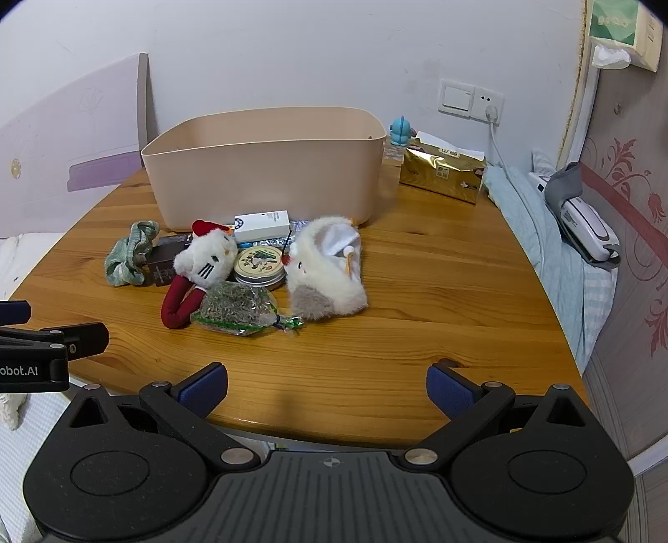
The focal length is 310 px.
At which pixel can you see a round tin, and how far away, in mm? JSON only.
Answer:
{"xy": [259, 263], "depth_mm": 295}

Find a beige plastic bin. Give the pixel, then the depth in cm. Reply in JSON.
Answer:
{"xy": [267, 167], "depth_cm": 29.9}

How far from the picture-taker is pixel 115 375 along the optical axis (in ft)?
0.71

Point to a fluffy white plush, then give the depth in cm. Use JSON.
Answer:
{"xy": [326, 272], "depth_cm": 25.9}

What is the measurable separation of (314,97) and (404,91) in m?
0.22

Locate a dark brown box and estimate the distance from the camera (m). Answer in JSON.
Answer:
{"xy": [164, 261], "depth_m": 0.281}

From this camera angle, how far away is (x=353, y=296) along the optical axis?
26.1 centimetres

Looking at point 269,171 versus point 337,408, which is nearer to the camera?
point 337,408

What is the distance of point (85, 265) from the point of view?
326mm

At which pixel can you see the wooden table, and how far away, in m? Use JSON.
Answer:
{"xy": [439, 301], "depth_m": 0.294}

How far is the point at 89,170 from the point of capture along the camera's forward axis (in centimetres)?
69.2

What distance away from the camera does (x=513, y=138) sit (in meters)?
0.66

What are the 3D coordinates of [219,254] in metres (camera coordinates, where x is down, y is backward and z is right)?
(-0.036, -0.272, -0.104)

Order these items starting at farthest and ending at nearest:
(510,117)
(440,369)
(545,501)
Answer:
(510,117), (440,369), (545,501)

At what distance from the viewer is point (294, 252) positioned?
275 millimetres

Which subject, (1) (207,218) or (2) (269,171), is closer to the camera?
(2) (269,171)

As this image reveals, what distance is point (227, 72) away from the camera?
61.6 cm

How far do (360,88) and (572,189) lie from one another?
0.54 metres

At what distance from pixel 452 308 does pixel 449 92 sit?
0.63 metres

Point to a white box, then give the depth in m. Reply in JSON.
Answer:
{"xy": [262, 224], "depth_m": 0.315}

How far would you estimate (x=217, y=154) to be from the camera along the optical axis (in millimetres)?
283

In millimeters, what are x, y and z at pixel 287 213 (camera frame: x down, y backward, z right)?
(-88, -332, -50)
